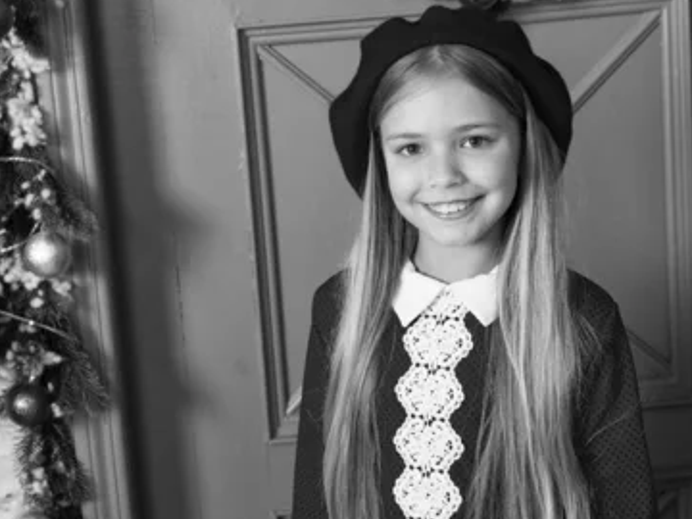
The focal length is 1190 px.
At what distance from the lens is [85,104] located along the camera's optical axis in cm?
177

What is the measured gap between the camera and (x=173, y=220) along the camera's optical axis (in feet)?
6.38

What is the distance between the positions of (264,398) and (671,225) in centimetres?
74

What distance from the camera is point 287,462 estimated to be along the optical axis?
2.01 meters

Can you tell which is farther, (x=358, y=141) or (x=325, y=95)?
(x=325, y=95)

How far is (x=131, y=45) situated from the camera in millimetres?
1881

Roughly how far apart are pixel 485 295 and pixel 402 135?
0.23m

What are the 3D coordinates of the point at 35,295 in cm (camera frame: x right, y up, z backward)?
(-47, -5, -177)

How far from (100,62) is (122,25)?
0.07m

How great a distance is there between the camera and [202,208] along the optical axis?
195cm

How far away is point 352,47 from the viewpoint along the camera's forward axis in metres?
1.91

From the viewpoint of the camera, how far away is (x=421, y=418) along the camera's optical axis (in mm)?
1506

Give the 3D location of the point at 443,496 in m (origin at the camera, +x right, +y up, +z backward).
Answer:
(0.12, -0.30, -1.49)

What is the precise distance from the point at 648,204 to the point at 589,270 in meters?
0.14

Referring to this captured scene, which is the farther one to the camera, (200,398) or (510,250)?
(200,398)

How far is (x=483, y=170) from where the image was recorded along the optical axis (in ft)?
4.67

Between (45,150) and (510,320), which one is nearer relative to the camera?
(510,320)

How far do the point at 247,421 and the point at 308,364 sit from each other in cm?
38

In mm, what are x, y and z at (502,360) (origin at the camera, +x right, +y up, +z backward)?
(194, -125, -1482)

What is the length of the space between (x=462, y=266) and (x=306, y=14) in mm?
572

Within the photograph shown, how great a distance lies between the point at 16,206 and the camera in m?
1.75
